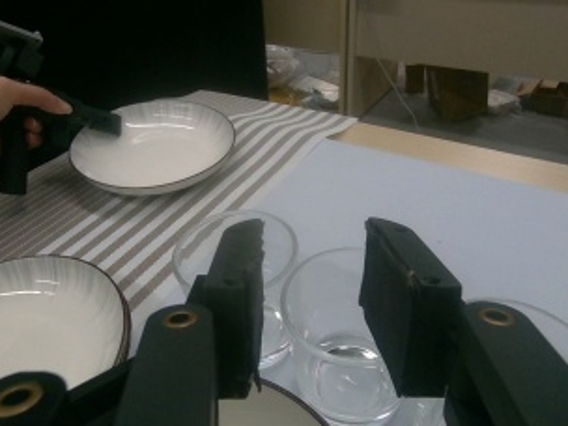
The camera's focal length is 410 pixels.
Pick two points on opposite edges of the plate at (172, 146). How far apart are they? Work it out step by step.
Real size ≈ 18.0 cm
Edge pixels: (72, 159), (234, 136)
Apparent size = √((234 − 72)² + (159 − 136)²) = 164 px
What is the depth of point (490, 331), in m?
0.065
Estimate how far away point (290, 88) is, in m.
2.142
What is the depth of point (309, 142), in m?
0.493
